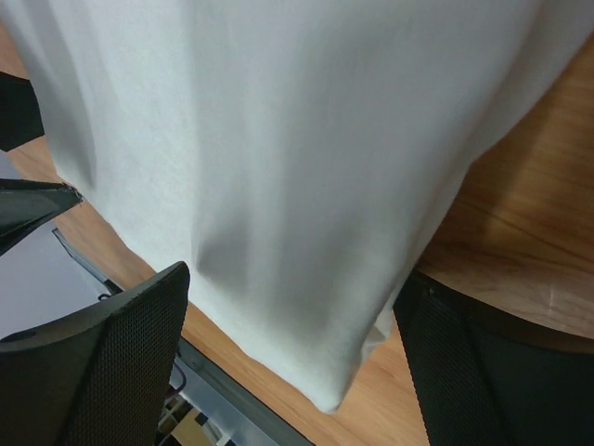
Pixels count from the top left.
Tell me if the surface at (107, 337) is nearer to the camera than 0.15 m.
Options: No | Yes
Yes
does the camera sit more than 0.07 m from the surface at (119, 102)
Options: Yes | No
Yes
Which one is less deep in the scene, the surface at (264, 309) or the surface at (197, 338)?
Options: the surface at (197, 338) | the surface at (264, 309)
the surface at (264, 309)
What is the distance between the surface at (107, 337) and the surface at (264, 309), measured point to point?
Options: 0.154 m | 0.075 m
0.075 m
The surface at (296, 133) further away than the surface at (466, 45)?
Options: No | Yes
Yes
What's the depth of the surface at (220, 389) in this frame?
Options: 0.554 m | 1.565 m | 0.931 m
0.554 m
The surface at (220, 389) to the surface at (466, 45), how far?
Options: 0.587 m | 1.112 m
0.587 m
